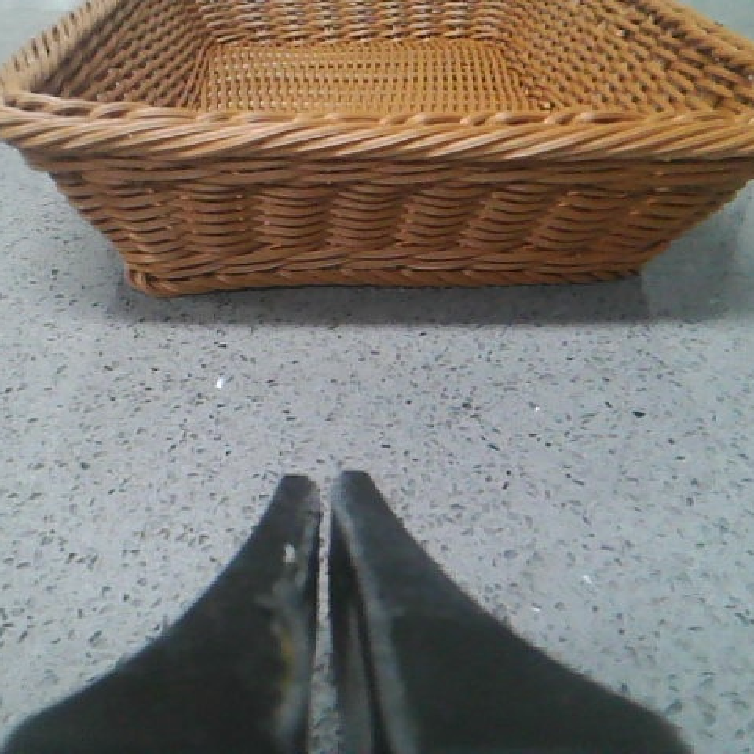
Is it a move to the right to line the TCP up with the brown wicker basket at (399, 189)? Reply YES or NO.
YES.
Vertically, in the tool's frame, how far is it from the tool tip's line to the brown wicker basket? Report lengths in cm.
Up 3.7 cm.
Report the distance the brown wicker basket lies ahead of the fingertips along the gripper's heading. Report lengths in cm.
11.8 cm.
